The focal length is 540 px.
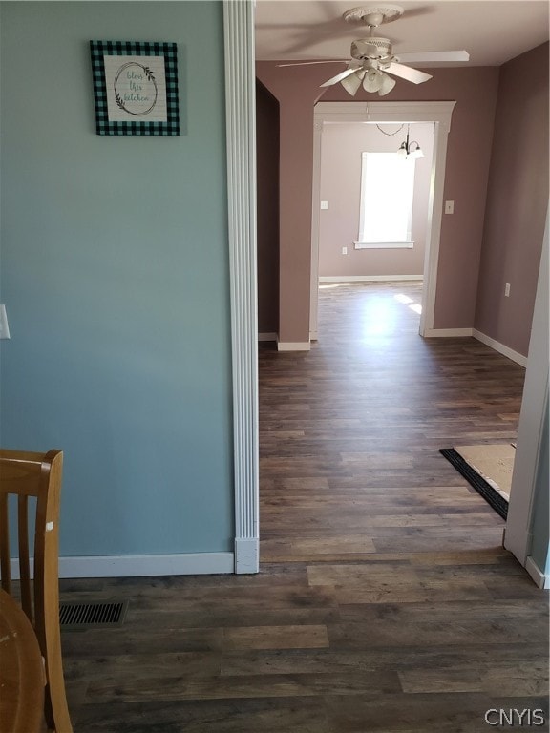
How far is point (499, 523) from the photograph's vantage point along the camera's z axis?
2475 millimetres

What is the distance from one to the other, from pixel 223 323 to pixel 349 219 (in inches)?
296

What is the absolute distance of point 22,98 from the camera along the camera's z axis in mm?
1659

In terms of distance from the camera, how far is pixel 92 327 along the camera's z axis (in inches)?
73.7

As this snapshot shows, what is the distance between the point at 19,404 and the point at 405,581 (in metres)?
1.59

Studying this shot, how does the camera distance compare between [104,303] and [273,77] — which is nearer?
[104,303]

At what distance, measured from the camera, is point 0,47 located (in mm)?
1618

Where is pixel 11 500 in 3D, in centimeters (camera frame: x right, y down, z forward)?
(-94, 48, 194)

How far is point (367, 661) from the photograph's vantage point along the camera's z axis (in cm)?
172

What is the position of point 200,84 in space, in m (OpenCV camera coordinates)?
(-0.23, -0.87, 1.67)

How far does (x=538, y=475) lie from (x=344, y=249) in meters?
7.39

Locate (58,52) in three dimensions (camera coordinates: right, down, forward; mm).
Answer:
(-655, -953, 1635)

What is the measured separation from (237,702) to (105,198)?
5.27ft

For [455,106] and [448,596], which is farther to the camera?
[455,106]

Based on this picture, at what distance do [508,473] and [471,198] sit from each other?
3.38 meters

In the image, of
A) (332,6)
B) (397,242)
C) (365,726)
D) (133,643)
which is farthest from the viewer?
(397,242)

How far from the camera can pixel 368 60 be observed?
3623 mm

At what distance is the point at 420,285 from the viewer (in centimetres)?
887

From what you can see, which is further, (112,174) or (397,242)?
(397,242)

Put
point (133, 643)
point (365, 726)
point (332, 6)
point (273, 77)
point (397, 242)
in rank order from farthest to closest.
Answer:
point (397, 242), point (273, 77), point (332, 6), point (133, 643), point (365, 726)

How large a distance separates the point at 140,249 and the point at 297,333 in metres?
3.52

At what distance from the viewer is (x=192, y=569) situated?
2.12 meters

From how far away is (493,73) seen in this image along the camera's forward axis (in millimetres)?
4961
